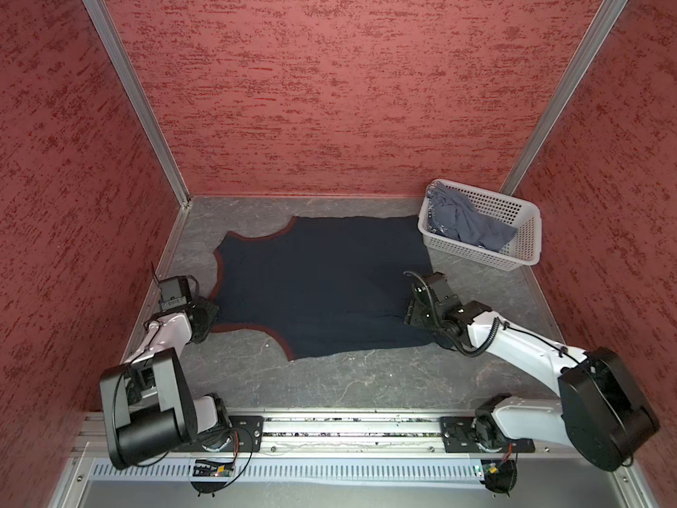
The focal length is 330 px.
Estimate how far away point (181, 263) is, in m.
1.056
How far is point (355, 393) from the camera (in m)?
0.815
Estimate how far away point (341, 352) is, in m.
0.873
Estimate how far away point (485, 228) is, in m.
1.091
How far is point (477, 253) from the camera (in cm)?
100.4
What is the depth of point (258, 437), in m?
0.744
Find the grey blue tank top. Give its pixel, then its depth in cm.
(450, 213), 103.7 cm
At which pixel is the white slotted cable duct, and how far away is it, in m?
(165, 471), 0.711 m
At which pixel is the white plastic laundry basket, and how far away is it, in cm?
(481, 225), 109.3 cm
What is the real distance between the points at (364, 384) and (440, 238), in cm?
46.9
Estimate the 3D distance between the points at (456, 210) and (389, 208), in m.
0.256
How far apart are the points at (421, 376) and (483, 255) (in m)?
0.408
